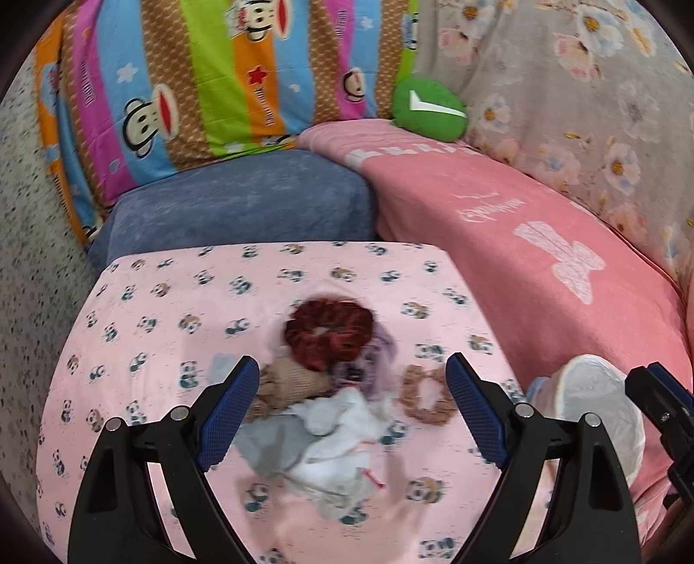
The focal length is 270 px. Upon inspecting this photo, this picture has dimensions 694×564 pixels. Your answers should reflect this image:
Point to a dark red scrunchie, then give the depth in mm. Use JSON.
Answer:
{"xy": [328, 332], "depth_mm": 236}

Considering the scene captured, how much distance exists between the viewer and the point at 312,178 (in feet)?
2.245

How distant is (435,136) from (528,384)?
101.4 cm

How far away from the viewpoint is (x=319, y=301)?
0.826ft

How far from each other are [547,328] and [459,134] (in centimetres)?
99.1

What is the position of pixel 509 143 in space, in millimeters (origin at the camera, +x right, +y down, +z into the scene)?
(649, -584, 854)

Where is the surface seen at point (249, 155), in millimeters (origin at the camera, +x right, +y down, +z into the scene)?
(-362, -451, 805)

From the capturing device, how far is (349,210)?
2.312 feet

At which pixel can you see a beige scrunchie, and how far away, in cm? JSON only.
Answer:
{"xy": [291, 382], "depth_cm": 20.9}

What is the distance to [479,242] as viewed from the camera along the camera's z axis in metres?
0.459

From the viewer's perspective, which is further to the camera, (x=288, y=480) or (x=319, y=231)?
(x=319, y=231)

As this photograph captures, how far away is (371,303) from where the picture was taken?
354 millimetres

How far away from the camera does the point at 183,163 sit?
0.657 metres

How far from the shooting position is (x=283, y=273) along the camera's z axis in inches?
14.91

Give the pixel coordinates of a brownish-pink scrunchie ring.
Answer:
(427,397)

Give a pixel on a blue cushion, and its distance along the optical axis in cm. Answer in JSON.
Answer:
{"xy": [243, 208], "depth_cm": 54.5}

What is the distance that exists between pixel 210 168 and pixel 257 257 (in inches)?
21.39

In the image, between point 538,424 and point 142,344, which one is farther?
point 142,344

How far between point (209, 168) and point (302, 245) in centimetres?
56.0

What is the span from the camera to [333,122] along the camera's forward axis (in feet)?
2.947

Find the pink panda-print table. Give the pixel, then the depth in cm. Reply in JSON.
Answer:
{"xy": [174, 326], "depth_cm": 29.2}

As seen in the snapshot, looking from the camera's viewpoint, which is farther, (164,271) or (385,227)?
(385,227)
